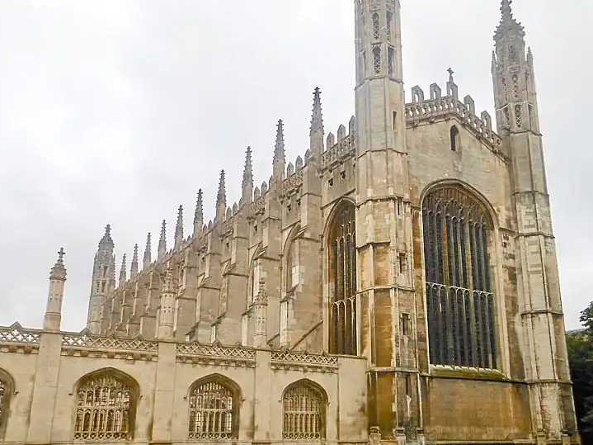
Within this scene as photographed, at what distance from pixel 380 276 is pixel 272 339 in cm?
933

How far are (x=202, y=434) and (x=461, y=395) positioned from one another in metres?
12.9

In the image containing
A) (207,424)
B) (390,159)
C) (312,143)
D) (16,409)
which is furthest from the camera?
(312,143)

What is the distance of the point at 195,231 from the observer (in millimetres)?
53899

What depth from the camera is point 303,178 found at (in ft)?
118

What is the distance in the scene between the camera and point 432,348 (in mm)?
29936

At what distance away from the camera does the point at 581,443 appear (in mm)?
31778

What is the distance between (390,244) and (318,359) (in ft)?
20.5

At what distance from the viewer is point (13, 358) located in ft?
66.0

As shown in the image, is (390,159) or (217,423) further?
(390,159)

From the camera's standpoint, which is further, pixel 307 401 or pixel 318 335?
pixel 318 335

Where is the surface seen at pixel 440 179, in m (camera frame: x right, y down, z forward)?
(7.70, -2.29, 33.20)

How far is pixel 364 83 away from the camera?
107 ft

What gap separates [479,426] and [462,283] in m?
7.19

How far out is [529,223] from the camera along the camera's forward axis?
3498 cm

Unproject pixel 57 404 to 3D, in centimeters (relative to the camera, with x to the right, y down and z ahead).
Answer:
(-793, 604, 2053)

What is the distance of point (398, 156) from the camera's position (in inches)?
1209

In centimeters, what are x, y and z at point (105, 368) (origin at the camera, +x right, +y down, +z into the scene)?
(-666, 510, 2167)

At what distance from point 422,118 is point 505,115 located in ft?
24.5

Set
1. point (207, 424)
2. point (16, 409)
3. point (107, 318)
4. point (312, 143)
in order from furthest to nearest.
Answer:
point (107, 318)
point (312, 143)
point (207, 424)
point (16, 409)

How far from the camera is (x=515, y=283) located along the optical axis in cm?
3410

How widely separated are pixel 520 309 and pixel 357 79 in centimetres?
1520
